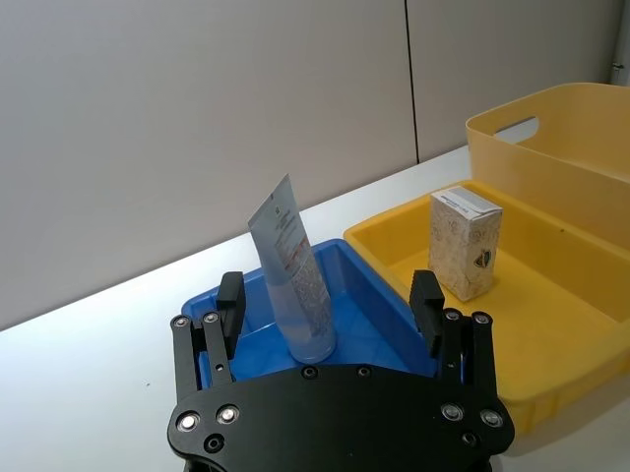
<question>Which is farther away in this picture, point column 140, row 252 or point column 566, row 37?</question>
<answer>Point column 566, row 37.</answer>
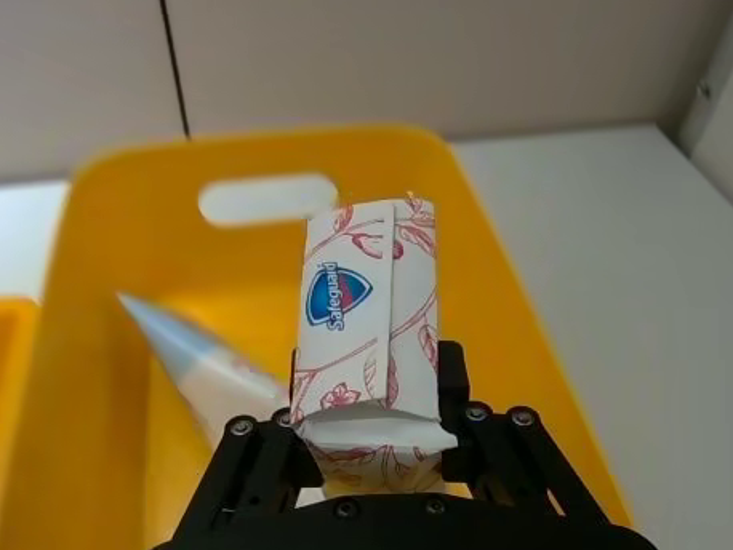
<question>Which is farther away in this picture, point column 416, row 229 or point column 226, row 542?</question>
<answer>Point column 416, row 229.</answer>
